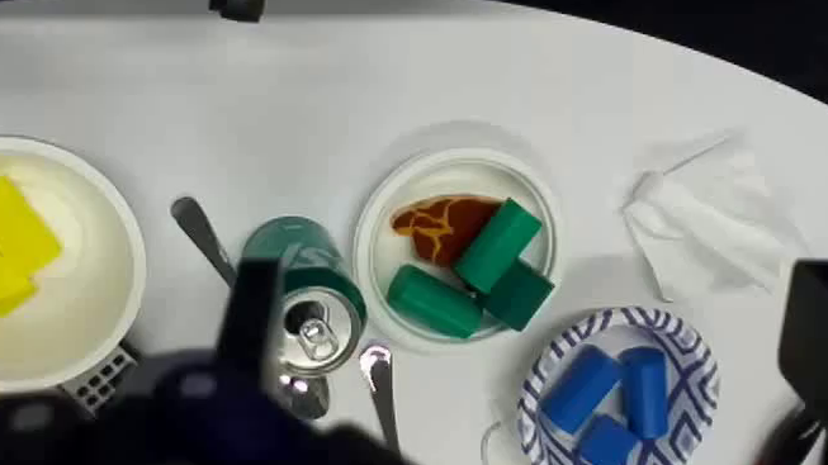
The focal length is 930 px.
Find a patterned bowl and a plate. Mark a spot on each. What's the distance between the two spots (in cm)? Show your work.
Patterned bowl: pixel (692, 390), depth ≈ 71.0 cm
Plate: pixel (369, 256), depth ≈ 63.7 cm
Gap across the image ≈ 27.0 cm
Depth gap = 71.0 - 63.7 = 7.3 cm
Total distance = sqrt(gap across the image^2 + depth gap^2) = sqrt(27.0^2 + 7.3^2) = 28.0 cm
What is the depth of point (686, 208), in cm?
67.9
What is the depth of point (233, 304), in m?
0.139
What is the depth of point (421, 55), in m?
0.620
